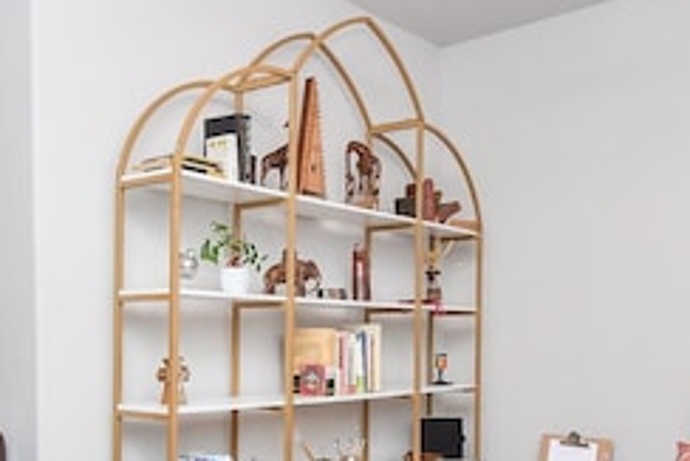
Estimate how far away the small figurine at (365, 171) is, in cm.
356.8
